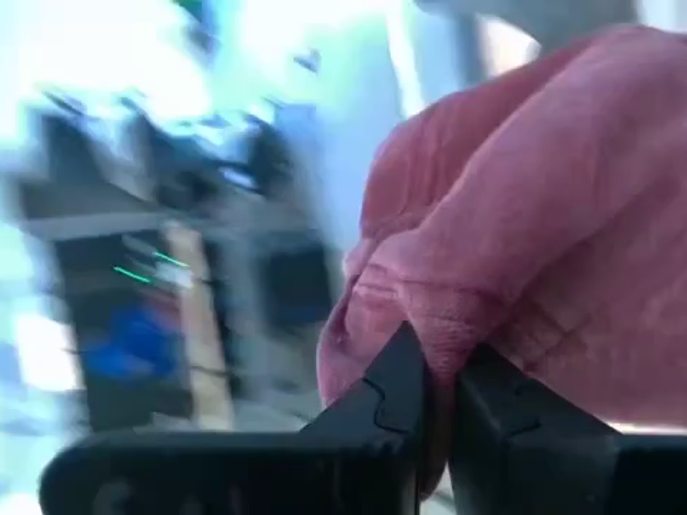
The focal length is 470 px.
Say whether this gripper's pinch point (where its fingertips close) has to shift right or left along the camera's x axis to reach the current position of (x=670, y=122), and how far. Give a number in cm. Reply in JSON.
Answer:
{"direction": "right", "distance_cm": 5.2}

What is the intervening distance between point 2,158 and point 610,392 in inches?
83.25

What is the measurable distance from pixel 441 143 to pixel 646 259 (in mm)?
58

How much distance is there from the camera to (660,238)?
0.099 meters

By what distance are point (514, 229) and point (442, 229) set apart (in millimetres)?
14

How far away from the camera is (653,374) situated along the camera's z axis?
0.103 m

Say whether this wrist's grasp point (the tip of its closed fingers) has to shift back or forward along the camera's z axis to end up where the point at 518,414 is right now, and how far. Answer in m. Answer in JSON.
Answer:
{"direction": "back", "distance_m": 0.047}

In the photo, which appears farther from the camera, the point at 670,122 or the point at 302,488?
the point at 670,122

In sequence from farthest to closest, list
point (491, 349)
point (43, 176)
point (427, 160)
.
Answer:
1. point (43, 176)
2. point (427, 160)
3. point (491, 349)

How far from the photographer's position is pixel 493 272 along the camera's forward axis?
88 millimetres

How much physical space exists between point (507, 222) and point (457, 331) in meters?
0.024

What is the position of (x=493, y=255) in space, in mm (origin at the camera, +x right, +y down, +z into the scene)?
(29, 0, 89)

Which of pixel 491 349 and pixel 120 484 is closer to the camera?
pixel 120 484

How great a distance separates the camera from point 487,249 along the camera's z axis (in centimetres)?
8.9

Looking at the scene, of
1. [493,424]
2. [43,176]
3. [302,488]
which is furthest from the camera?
[43,176]

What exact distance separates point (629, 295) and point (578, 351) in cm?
1.7

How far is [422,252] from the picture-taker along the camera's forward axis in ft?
0.309

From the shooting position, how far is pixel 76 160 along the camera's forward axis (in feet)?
6.082

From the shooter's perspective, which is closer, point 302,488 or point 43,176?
point 302,488

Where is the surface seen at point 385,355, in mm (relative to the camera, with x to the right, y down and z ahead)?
(8, 18, 84)

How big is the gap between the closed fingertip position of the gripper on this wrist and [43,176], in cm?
207.2

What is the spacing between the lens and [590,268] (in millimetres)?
100

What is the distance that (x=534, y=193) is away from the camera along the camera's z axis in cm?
9.0

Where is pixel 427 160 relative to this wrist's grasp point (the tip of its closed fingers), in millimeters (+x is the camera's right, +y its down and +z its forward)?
(2, -46, 16)

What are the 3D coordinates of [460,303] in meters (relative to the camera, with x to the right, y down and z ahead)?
(0.023, 0.009, 0.088)

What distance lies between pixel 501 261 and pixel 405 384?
3.3 cm

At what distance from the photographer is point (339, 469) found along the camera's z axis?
35 mm
